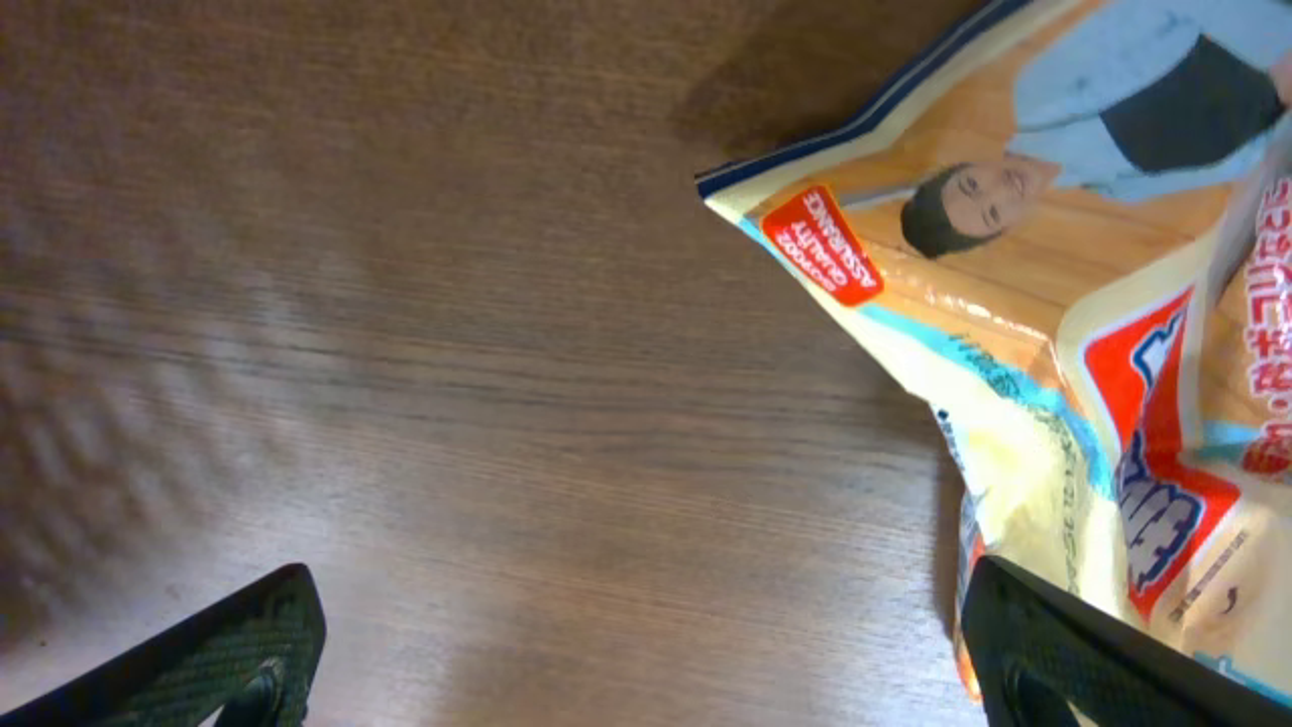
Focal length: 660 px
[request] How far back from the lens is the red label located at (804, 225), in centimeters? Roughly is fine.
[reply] 14 cm
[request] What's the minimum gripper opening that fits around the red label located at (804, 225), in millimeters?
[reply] 14 mm
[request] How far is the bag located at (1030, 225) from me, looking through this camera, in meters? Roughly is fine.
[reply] 0.13 m
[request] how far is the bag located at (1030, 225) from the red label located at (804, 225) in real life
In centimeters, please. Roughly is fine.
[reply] 5 cm
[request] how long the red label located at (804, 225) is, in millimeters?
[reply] 28 mm
